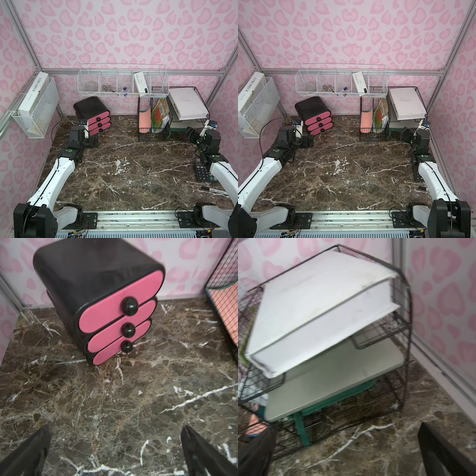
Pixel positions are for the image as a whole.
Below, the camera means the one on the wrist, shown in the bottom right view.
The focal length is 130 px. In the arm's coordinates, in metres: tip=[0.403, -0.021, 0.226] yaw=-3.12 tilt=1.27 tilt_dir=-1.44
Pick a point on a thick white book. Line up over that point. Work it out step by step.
Thick white book: pixel (319, 306)
Spot straight below the gripper: (381, 475)
Offset right in the image: about -0.014 m
Offset up in the image: about 0.107 m
Image right, in the arm's axes = (cos(yaw), sin(yaw)) = (cos(-3.12), sin(-3.12)) = (-1.000, -0.022)
Image up, in the arm's axes = (-sin(yaw), cos(yaw)) = (0.022, -1.000)
Move = offset right * image right + offset up * image up = -0.014 * (-1.000, -0.022) + 0.107 * (0.022, -1.000) = (0.016, -0.107) m
Goal = tip + move = (0.403, -0.021) + (0.016, -0.107) = (0.419, -0.128) m
Distance to move = sqrt(0.016^2 + (-0.107)^2) = 0.108 m
Already lined up (within 0.02 m)? 0.108 >= 0.02, so no
